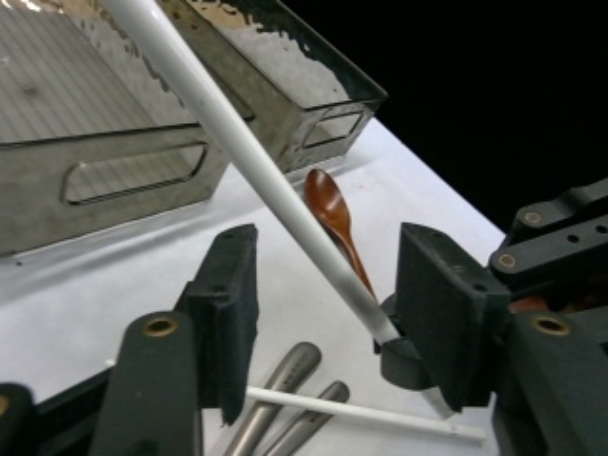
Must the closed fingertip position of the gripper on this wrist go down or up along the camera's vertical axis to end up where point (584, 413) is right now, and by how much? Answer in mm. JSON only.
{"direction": "down", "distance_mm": 16}

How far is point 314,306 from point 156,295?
0.350 ft

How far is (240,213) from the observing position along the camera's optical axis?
30.9 centimetres

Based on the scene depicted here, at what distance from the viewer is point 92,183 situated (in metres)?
0.223

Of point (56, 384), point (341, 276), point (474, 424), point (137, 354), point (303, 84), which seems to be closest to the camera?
point (137, 354)

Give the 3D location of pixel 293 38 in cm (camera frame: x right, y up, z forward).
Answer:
(-1.2, 20.8, 45.1)

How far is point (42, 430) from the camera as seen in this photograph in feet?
0.193

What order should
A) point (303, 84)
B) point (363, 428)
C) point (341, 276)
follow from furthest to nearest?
point (303, 84)
point (363, 428)
point (341, 276)

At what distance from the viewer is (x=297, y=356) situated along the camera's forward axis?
0.805 ft

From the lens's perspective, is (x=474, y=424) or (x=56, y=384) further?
(x=474, y=424)

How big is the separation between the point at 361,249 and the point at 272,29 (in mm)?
280

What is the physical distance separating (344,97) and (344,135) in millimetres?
57

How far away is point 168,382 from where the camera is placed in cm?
5.6

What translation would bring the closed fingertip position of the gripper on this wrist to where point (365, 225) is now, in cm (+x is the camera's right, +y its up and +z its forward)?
(4.9, 0.9, 26.8)

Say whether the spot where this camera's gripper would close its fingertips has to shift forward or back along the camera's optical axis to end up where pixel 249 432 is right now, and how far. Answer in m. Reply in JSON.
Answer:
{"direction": "forward", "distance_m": 0.088}

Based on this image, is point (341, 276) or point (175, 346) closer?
point (175, 346)

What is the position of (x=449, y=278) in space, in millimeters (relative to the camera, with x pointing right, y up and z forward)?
(27, -9, 77)

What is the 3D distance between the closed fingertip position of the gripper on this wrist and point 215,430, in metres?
0.136

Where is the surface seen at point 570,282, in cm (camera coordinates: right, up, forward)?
(8.9, -1.8, 14.0)

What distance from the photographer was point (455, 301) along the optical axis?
0.074 metres

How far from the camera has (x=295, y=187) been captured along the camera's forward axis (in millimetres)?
365

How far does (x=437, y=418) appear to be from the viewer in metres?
0.272

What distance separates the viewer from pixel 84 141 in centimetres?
17.6

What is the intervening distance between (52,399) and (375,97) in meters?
0.399

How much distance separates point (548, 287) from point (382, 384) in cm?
15.7

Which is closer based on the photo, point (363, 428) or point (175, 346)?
point (175, 346)

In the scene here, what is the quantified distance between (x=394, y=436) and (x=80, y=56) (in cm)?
37.1
